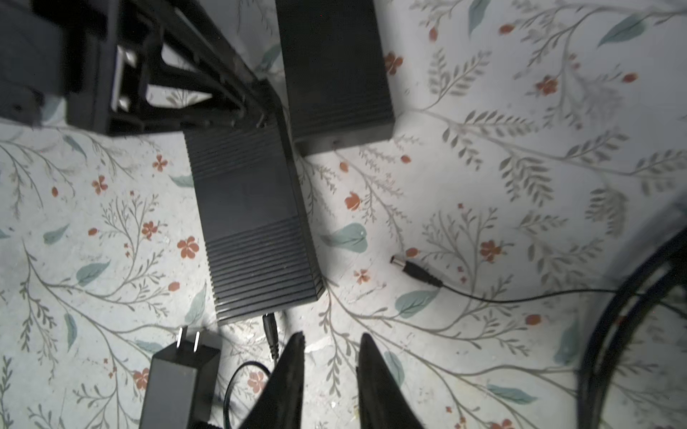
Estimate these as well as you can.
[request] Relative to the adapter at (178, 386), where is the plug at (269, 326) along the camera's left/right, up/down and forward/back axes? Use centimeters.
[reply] 5.4 cm to the right, 3.1 cm up and 1.0 cm forward.
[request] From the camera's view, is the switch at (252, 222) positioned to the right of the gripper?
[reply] No.
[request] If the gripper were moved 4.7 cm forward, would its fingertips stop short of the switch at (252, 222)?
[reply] Yes.
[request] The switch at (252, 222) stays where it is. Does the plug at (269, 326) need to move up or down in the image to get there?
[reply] Up.
